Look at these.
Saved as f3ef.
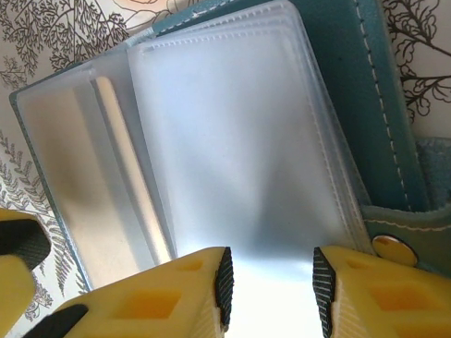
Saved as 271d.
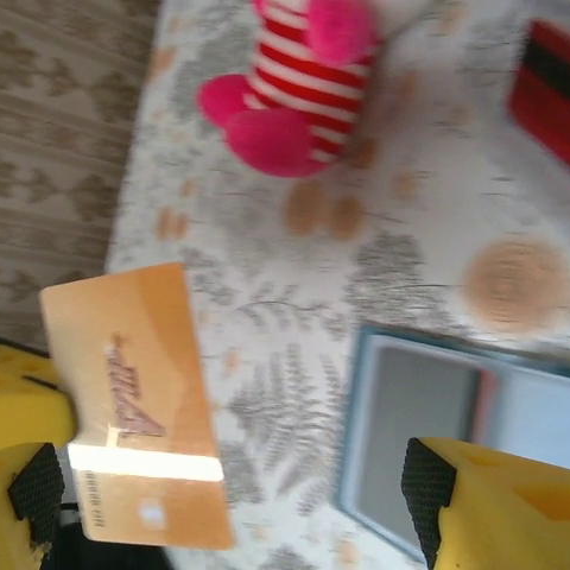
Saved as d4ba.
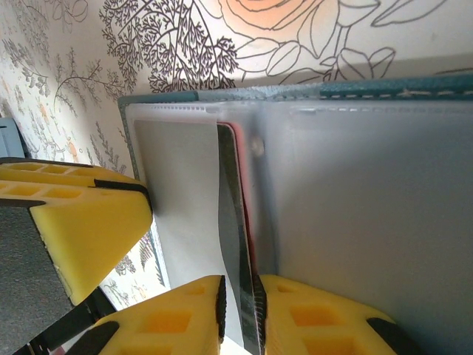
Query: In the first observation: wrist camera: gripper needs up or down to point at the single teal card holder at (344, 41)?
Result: Up.
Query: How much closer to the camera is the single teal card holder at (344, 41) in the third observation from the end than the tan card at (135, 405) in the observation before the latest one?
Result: 0.070 m.
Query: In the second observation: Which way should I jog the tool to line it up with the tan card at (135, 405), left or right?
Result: Left.
